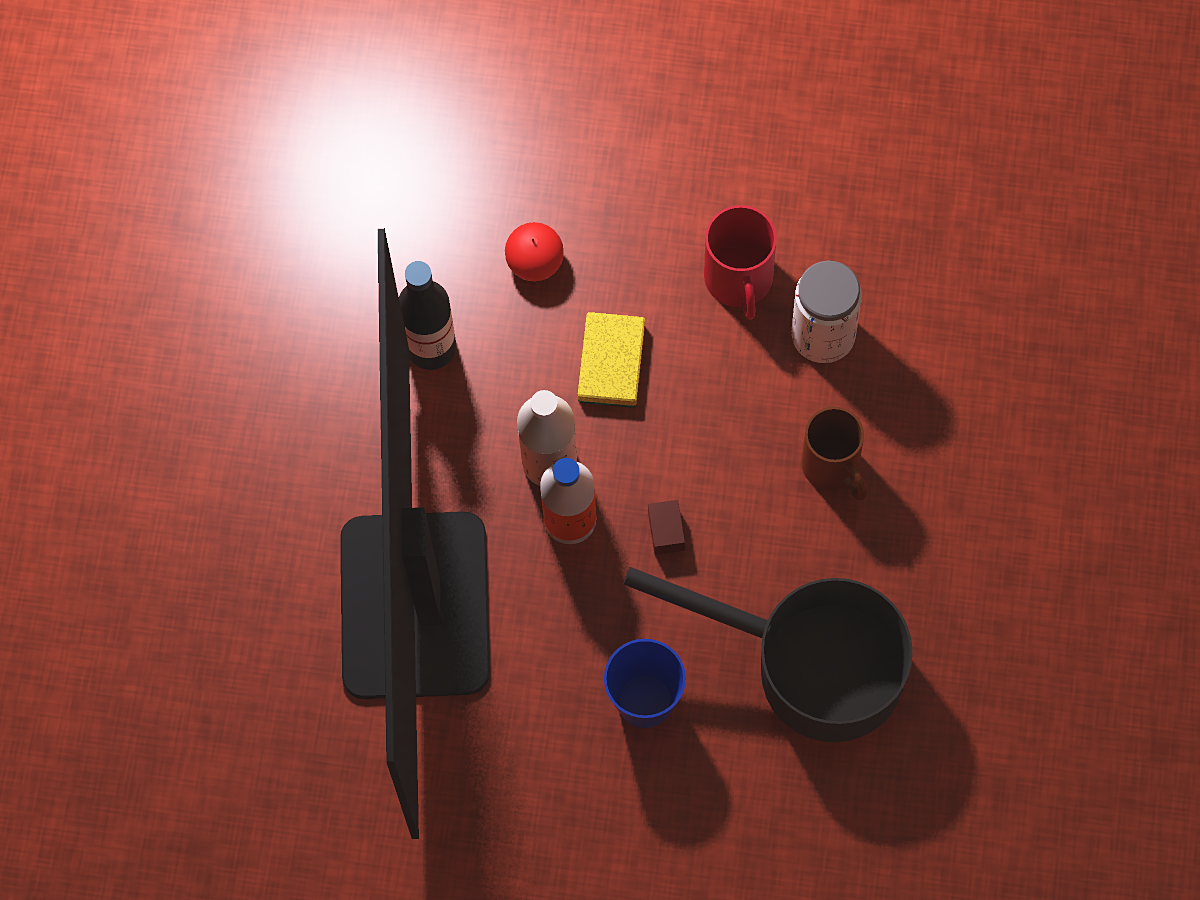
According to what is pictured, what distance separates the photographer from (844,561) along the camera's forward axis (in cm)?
382.1

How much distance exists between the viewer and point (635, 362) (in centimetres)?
387.9

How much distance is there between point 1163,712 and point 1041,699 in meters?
0.140

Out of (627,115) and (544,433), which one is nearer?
(544,433)

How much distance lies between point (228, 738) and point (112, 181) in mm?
717

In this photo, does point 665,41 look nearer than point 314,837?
No

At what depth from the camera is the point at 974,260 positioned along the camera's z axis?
3941 mm

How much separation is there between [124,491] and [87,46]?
1.916 ft

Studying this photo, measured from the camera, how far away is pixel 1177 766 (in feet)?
12.252

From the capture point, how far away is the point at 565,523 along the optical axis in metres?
3.758

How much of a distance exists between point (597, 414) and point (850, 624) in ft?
1.286

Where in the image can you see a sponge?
[611,360]

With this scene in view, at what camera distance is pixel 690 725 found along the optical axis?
12.334 feet

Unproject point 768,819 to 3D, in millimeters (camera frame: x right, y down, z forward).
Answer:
(191, 419, 3722)

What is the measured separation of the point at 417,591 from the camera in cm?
366.3

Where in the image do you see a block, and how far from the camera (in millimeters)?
(666, 527), 3805 millimeters

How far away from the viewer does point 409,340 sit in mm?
3837

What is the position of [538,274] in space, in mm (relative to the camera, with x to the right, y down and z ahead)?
(-73, -209, 3899)

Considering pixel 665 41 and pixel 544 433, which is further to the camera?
pixel 665 41
